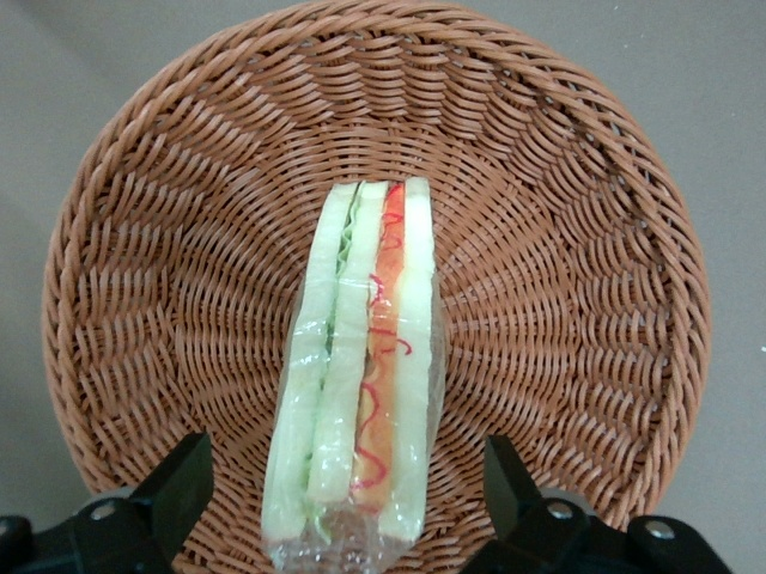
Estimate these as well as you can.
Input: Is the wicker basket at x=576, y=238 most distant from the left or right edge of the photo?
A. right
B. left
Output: B
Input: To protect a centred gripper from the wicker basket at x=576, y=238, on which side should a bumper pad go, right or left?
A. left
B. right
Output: B
